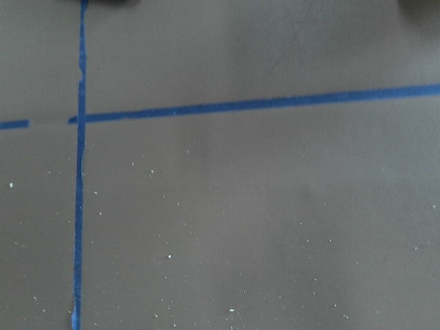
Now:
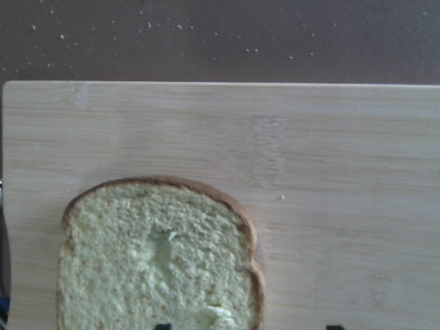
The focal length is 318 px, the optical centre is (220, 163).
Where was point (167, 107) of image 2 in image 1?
out of view
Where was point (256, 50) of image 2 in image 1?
out of view
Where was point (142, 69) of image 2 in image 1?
out of view
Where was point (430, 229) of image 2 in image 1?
out of view
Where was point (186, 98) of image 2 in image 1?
out of view
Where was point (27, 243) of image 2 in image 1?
out of view
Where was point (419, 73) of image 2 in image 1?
out of view
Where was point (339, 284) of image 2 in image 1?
out of view
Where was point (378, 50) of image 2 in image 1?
out of view
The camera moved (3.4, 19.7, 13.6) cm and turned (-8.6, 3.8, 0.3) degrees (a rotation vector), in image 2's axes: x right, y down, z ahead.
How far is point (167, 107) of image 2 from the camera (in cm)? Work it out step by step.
Same point in image 1: out of view, so can't triangulate
Estimated depth ≈ 18.3 cm
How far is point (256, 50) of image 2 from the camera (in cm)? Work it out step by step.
Same point in image 1: out of view, so can't triangulate
Estimated depth ≈ 18.2 cm
